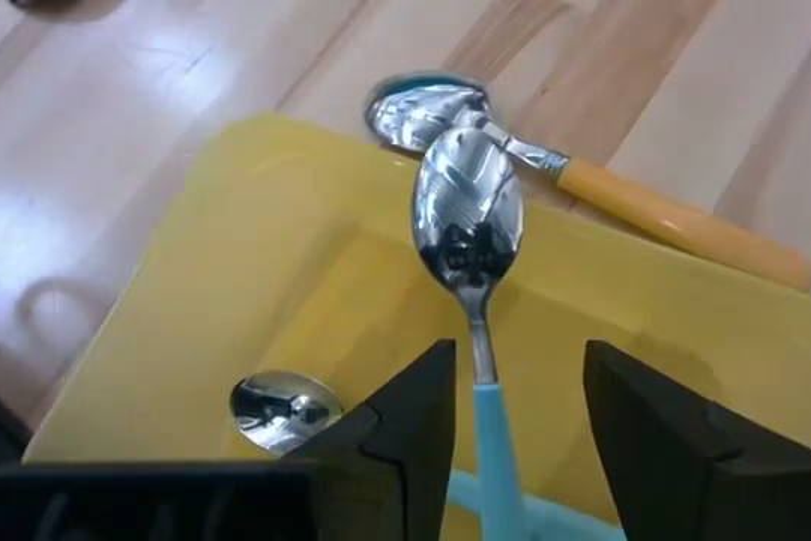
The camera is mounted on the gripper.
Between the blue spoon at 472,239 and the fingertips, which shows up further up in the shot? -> The blue spoon at 472,239
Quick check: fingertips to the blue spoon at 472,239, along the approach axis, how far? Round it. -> 2 cm
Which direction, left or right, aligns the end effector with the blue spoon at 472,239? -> Left
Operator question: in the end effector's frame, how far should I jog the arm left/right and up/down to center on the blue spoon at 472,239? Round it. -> 1 cm to the left, then 2 cm up
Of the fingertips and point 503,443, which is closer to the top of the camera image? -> The fingertips
